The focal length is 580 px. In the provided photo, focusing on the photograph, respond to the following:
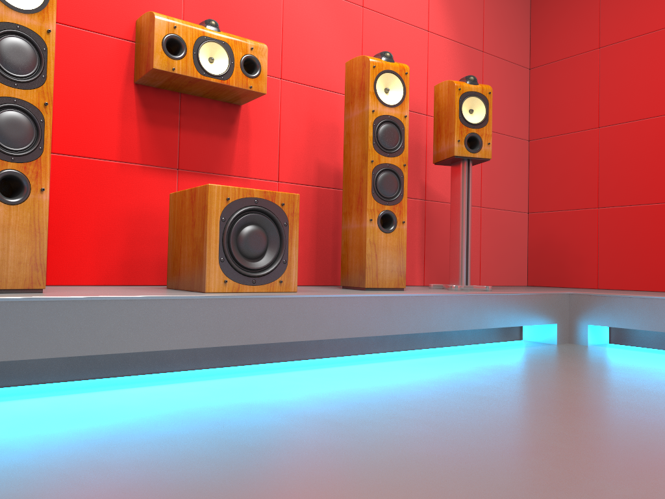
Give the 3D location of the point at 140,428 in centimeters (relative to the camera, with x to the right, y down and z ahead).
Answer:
(-40, 37, 119)

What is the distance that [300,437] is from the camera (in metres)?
1.15

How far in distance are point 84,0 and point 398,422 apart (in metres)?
2.01

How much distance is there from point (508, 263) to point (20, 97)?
9.98 ft

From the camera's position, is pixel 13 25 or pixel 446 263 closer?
pixel 13 25

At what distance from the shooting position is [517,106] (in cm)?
390

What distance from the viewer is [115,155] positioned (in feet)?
7.59

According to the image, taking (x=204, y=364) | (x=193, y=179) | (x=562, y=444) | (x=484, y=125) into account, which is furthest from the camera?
(x=484, y=125)

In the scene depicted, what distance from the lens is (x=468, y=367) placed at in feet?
6.72

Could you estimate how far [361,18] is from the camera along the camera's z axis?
122 inches

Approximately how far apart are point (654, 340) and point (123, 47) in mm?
2686

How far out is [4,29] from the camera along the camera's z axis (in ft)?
5.25

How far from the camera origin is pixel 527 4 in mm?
3984

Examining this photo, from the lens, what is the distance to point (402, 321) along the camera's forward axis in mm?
2161

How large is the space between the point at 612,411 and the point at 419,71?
240cm

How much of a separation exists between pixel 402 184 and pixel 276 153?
2.14 feet

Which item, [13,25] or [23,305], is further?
[13,25]

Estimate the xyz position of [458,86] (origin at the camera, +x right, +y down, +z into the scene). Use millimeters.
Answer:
(608, -783, 2771)

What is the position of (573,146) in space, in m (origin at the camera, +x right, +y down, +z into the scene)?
(1.55, -0.66, 3.71)

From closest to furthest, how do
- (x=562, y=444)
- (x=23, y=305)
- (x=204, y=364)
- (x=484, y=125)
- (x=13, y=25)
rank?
1. (x=562, y=444)
2. (x=23, y=305)
3. (x=13, y=25)
4. (x=204, y=364)
5. (x=484, y=125)

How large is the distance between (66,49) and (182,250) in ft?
3.03

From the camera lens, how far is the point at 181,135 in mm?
2481

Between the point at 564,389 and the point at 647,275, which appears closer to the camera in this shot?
the point at 564,389
